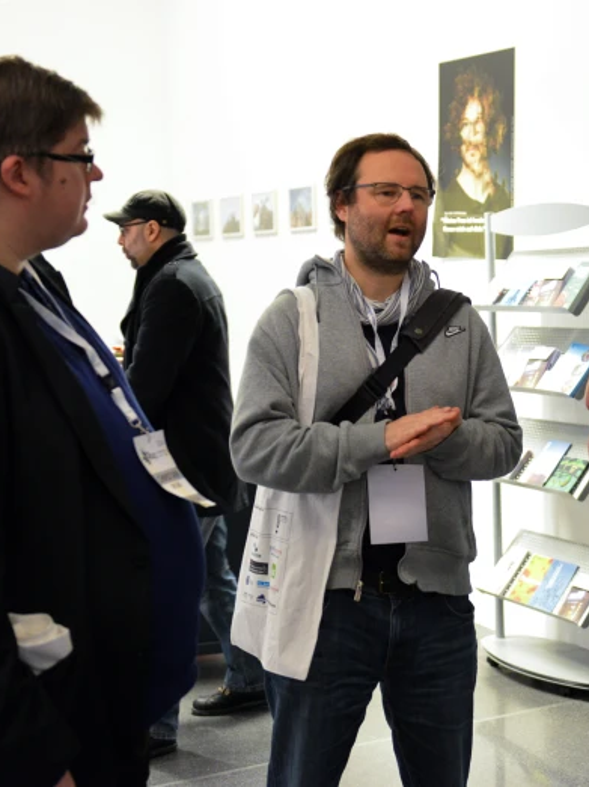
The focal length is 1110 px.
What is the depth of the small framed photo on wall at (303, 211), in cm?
698.8
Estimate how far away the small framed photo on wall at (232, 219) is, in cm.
802.3
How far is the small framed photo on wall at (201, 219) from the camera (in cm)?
855.5
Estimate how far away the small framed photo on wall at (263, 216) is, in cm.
750.4
